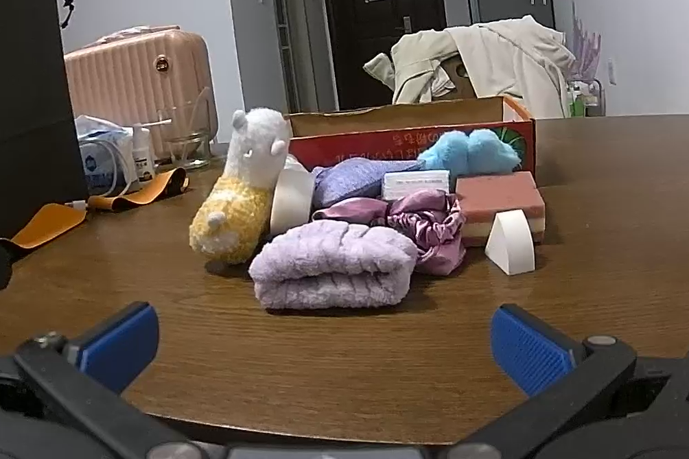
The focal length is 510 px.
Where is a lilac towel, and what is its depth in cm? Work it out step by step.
Location: (323, 263)
Endpoints: (249, 267), (415, 261)
Span in pixels = sqrt((415 - 249)**2 + (267 - 261)**2) = 166 px
True span ~ 10.7 cm
Distance = focal length * true span / span in pixels = 510 * 10.7 / 166 = 32.9 cm
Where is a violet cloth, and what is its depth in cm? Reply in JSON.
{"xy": [429, 217], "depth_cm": 37.0}
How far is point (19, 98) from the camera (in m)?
0.560
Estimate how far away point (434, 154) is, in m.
0.470
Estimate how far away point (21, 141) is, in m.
0.566
